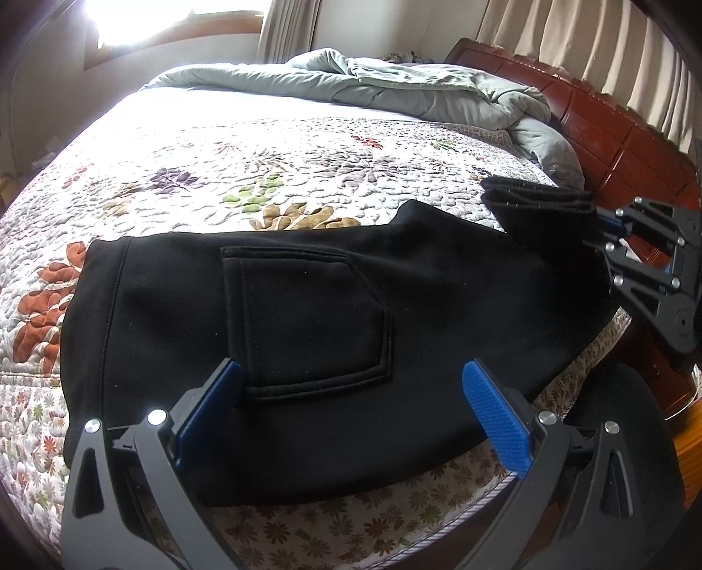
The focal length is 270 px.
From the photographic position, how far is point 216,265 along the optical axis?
0.15 m

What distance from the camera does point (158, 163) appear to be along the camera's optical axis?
30.7 cm

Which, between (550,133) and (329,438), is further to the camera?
(550,133)

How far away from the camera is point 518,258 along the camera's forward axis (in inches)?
11.59

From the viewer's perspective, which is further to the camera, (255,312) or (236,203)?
(236,203)

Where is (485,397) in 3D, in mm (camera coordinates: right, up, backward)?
(52, -43, -90)

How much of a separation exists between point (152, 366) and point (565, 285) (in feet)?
1.34

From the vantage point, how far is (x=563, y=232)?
6.68 inches

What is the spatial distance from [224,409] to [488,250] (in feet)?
0.97

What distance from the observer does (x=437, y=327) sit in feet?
0.64

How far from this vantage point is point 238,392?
108 millimetres

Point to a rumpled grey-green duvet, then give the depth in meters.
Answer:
(395, 88), 0.783 meters

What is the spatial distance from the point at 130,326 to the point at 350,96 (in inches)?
40.81

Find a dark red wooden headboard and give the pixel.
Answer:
(614,145)

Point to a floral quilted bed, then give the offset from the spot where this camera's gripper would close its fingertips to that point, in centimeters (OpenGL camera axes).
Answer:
[263, 166], offset (-12.7, 20.6, -20.7)

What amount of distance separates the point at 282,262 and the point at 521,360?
207 millimetres

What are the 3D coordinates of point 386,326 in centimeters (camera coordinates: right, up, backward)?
(2.2, -2.5, -17.8)

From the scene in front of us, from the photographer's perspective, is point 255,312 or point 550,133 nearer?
point 255,312

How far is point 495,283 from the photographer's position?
0.821 ft

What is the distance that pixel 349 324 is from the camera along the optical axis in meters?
0.17
